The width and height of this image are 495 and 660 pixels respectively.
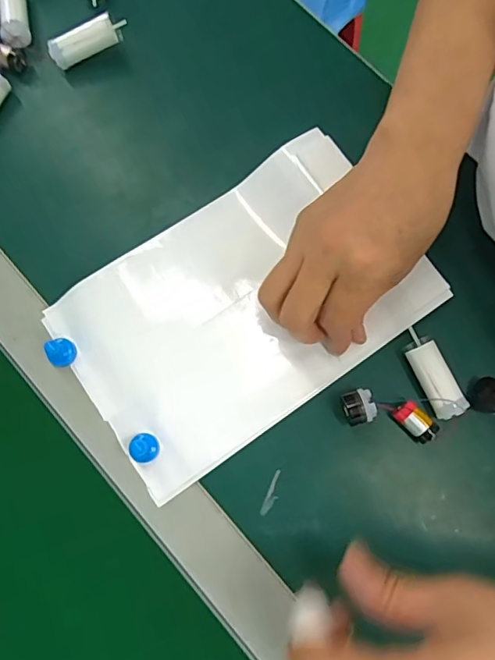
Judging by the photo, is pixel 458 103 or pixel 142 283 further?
pixel 142 283

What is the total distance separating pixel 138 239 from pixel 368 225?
166 mm

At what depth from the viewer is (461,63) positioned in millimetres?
294

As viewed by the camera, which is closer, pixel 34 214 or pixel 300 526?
pixel 300 526

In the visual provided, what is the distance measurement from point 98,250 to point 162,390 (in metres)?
0.107

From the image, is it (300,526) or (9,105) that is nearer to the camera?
(300,526)

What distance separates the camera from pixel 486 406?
1.071 feet

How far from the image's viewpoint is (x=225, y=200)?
368 millimetres

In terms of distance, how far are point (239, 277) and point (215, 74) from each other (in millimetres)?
169

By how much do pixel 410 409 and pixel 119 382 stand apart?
0.628 ft

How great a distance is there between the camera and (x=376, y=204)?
28.3 centimetres

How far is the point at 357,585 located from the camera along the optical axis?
0.805ft

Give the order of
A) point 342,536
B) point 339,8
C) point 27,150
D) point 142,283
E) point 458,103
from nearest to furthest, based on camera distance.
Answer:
point 458,103 → point 342,536 → point 142,283 → point 27,150 → point 339,8

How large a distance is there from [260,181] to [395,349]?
15.1 cm

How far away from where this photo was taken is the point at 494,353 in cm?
34.1

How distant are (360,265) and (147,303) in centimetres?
15.7

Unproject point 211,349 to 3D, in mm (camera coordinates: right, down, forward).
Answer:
(-25, 14, 361)

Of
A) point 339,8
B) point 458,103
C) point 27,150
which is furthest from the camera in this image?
point 339,8

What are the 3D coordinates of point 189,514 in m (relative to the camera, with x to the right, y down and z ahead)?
(-0.037, 0.118, 0.330)

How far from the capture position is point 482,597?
22.0 centimetres

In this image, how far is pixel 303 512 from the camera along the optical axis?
0.328 m

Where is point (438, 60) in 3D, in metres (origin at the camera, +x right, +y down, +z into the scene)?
(0.110, -0.155, 0.298)

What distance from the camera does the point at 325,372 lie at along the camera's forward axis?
13.46 inches
